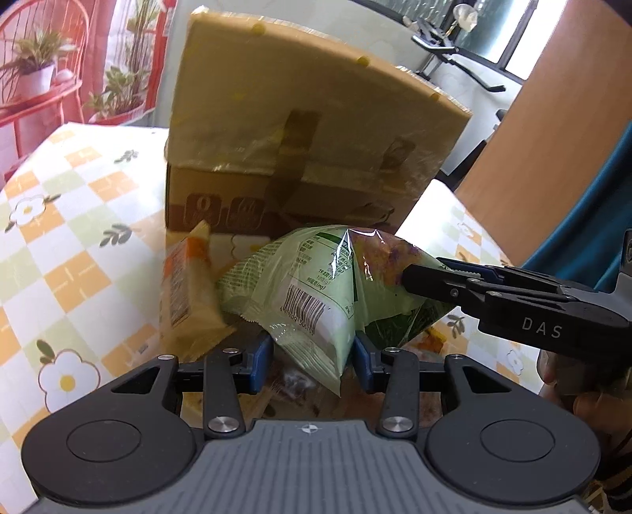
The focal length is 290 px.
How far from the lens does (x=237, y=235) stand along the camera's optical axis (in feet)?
1.01

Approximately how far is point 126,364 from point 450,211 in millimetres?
633

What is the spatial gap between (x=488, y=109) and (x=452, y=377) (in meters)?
1.48

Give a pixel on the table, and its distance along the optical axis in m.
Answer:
(71,245), 0.217 m

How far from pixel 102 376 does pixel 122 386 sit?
0.457 feet

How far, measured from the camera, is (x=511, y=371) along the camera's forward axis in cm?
31.1

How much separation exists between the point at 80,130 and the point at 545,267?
929 millimetres

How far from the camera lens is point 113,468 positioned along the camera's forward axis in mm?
38

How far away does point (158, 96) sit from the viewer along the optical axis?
115.3 centimetres

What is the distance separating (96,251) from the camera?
22.6 centimetres

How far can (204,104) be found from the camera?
7.57 inches

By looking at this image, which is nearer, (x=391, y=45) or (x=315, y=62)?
(x=315, y=62)

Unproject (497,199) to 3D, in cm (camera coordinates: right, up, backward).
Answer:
(43.0, 15.3, -58.7)

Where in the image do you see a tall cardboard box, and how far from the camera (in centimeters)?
(316, 150), 25.3 centimeters

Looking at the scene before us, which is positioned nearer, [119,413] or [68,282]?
[119,413]

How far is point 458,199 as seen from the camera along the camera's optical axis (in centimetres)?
67.4

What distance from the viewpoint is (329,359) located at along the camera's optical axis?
0.12 m

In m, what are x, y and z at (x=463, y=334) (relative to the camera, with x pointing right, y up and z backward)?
(0.184, -0.086, -0.327)

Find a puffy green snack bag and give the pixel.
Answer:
[316, 285]

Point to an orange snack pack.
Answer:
[182,293]
